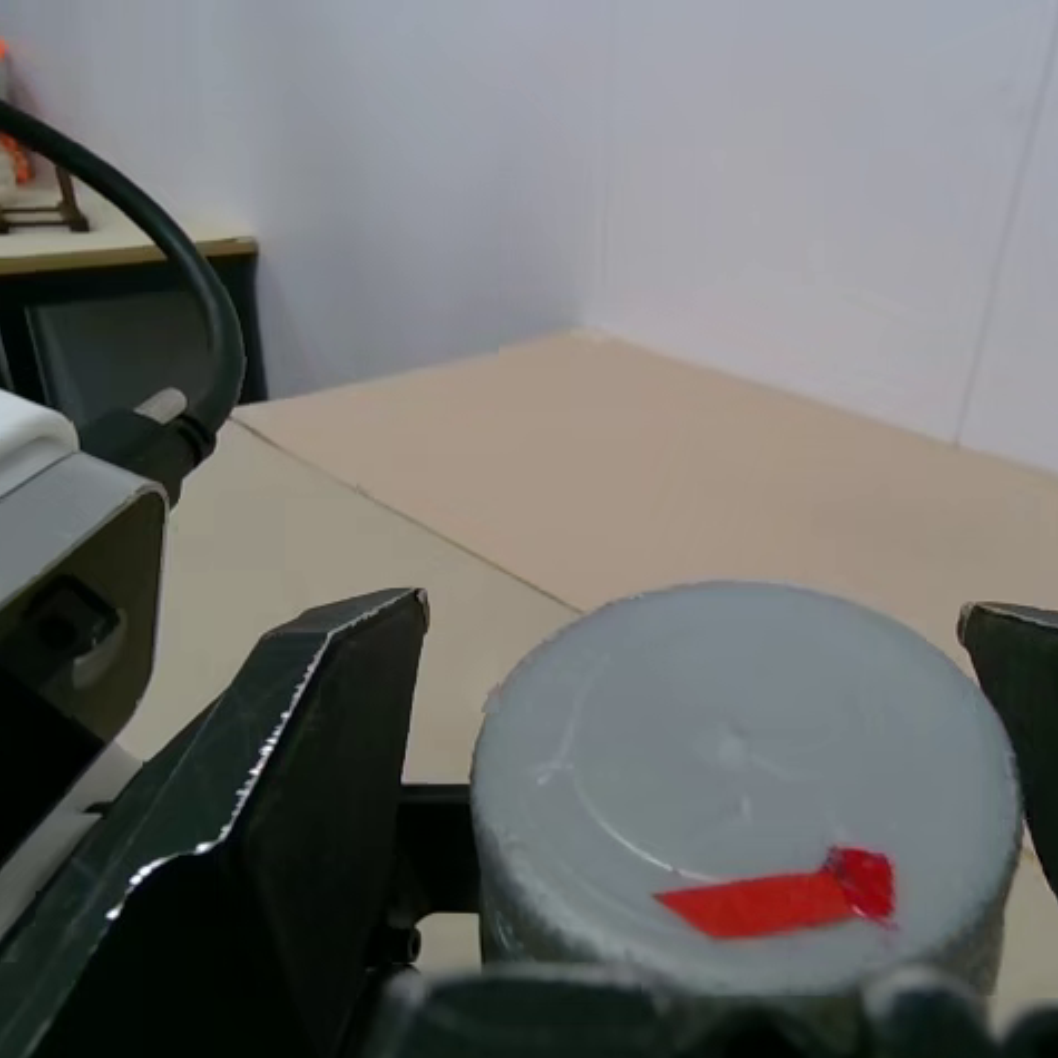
What is the distance between the camera and the grey lid at pixel <713, 733>? Use a full sentence.

The range from the camera to the grey lid at pixel <713, 733> is 7.4cm.

How wide should I open the fingers to get around the grey lid at pixel <713, 733>? Use a full sentence.

The width across the grey lid at pixel <713, 733> works out to 4.5cm.

